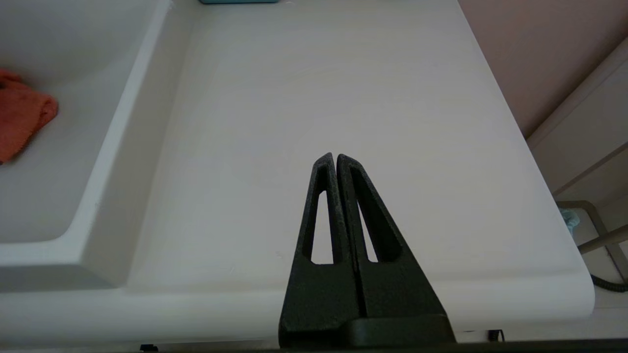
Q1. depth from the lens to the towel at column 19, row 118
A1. 38.8 cm

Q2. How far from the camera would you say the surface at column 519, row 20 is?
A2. 56.7 cm

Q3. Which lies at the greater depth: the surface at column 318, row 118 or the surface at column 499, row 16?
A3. The surface at column 499, row 16

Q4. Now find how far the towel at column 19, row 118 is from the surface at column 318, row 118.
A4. 37.6 cm

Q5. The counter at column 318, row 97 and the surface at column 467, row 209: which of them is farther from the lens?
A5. The counter at column 318, row 97

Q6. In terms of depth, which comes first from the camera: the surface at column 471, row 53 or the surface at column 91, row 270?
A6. The surface at column 91, row 270

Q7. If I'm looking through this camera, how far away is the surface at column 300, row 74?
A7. 37.8 cm

